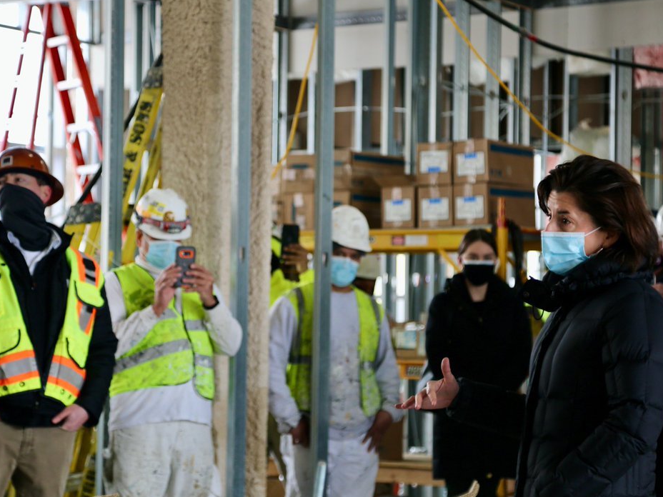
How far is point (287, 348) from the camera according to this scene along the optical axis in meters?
10.6

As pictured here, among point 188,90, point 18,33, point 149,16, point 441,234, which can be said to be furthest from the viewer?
point 18,33

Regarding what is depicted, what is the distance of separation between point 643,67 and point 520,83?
2.75 meters

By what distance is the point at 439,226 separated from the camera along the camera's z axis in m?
13.8

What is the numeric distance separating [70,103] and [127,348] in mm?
9367

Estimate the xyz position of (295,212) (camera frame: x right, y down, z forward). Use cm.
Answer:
(-28, -28, 1506)

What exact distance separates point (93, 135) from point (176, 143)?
18.6 feet

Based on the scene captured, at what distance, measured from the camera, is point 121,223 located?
396 inches

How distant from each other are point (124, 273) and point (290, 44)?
15721 mm

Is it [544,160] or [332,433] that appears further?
[544,160]

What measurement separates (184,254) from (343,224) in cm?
304

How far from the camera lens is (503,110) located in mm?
25187

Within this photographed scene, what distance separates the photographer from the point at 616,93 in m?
22.7

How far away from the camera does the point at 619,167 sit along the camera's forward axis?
4.98 m

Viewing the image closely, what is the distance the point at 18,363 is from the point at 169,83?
9.80 ft

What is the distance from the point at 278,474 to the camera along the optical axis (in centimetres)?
1299

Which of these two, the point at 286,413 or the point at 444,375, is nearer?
the point at 444,375

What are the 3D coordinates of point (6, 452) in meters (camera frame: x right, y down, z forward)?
(-1.25, 0.78, 7.34)

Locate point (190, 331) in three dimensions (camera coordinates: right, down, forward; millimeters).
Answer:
(-642, 379, 8690)

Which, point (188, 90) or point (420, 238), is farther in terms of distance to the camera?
point (420, 238)

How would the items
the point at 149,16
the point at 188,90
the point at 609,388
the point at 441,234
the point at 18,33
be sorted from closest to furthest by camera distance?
1. the point at 609,388
2. the point at 188,90
3. the point at 441,234
4. the point at 149,16
5. the point at 18,33

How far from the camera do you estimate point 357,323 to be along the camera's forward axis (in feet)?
35.6

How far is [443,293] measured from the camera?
10750 millimetres
